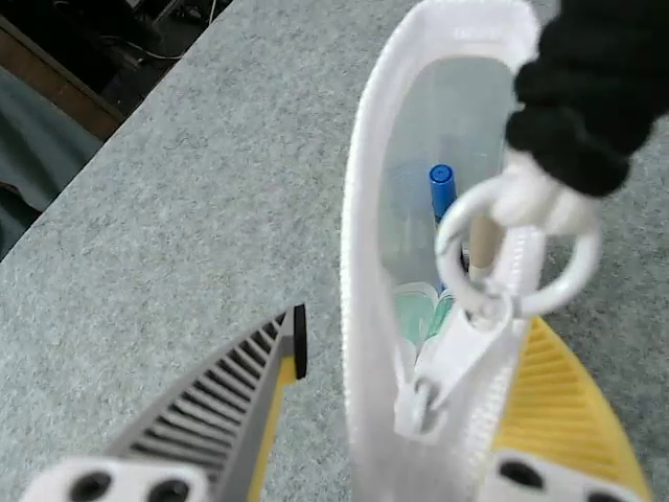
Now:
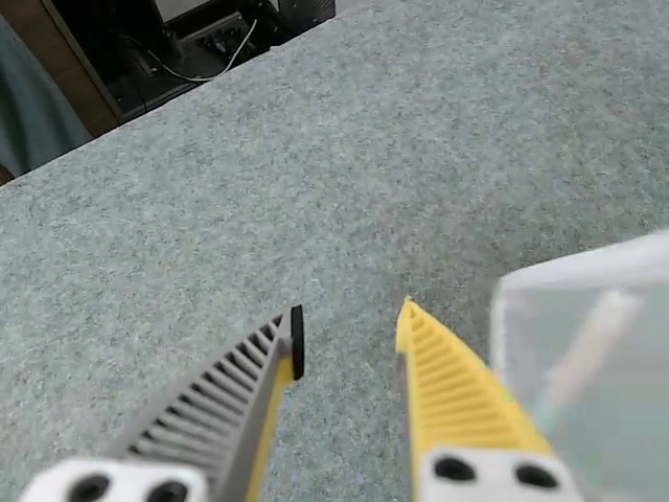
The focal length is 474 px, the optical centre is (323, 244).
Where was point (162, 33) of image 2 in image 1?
[136, 20]
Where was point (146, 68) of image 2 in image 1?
[133, 61]
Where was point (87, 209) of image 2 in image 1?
[108, 228]
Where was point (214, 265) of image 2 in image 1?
[239, 245]
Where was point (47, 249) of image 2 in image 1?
[86, 276]
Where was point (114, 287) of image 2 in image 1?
[155, 294]
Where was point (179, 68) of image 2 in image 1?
[162, 50]
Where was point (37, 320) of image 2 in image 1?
[99, 344]
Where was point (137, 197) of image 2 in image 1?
[149, 201]
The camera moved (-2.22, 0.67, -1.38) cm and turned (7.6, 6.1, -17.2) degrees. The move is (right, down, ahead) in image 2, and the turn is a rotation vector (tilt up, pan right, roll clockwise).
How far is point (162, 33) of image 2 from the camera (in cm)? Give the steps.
Match in image 1: (136, 20)
Lens distortion: small
Corrected for the turn = (136, 20) rotated by (-7.6, -6.1, 17.2) degrees = (155, 34)
Shift in x = 155 - 162 = -7 px, too small to triangulate
Estimated depth ≈ 143.5 cm
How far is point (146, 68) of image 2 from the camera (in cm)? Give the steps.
Match in image 1: (133, 61)
Lens distortion: small
Corrected for the turn = (133, 61) rotated by (-7.6, -6.1, 17.2) degrees = (138, 69)
Shift in x = 138 - 146 = -8 px, too small to triangulate
Estimated depth ≈ 146.7 cm
